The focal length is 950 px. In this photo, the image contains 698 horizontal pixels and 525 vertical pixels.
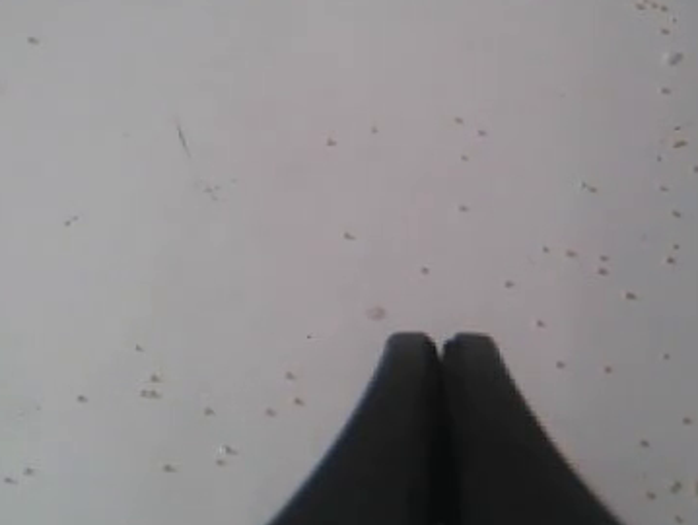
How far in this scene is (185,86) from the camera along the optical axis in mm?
264

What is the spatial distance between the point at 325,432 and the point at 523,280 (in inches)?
2.63

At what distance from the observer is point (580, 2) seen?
266 mm

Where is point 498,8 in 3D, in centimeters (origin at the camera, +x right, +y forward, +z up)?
(4.3, 26.6, 7.2)

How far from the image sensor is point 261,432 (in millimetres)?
262

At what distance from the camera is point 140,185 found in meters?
0.263

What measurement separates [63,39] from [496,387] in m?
0.201

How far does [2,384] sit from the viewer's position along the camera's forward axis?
261 mm

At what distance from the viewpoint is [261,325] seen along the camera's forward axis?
0.861 ft

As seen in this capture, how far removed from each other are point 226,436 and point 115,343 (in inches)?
1.49

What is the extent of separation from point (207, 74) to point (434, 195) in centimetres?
7.1

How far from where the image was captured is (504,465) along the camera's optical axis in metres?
0.087

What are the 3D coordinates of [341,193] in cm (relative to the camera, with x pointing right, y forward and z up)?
(-0.2, 26.4, 1.9)

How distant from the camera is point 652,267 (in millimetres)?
264

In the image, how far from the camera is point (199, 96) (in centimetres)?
26.4

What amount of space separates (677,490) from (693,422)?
0.060ft

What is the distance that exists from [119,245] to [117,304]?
15mm

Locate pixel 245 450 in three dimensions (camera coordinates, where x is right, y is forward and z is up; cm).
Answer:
(-2.6, 26.1, -4.8)
